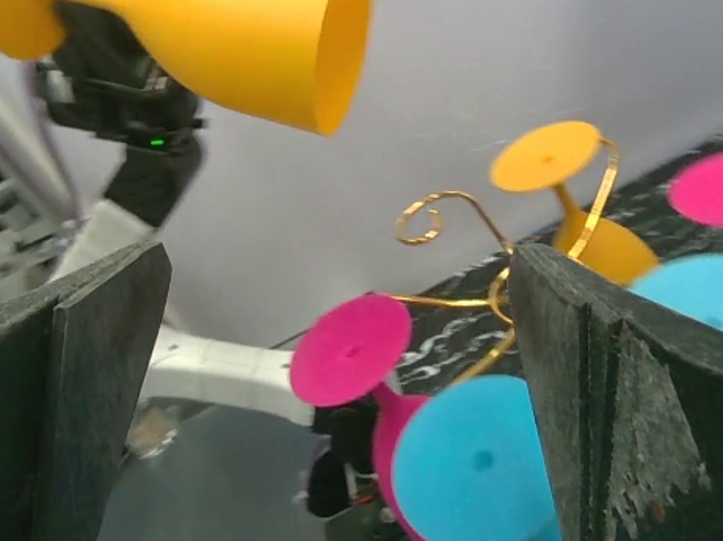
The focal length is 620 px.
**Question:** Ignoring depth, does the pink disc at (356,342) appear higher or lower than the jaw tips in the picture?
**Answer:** lower

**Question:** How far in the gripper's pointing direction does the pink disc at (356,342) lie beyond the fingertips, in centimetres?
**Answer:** 6.7

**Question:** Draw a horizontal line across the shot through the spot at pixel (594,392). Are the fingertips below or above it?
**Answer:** above

